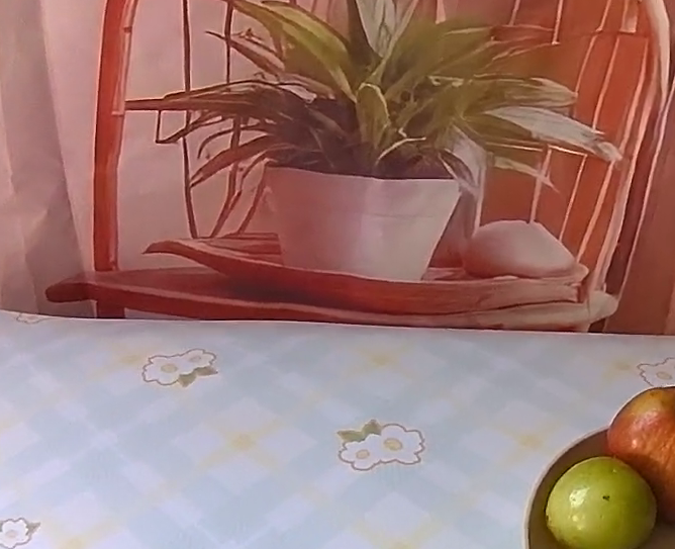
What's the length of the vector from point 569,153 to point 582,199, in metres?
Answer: ~0.04 m
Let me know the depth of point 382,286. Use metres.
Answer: ~0.59 m
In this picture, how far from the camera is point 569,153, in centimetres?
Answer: ~54 cm
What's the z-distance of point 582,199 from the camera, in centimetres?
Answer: ~56 cm
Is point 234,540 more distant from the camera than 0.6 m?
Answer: no
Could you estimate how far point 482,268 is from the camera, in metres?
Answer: ~0.58 m
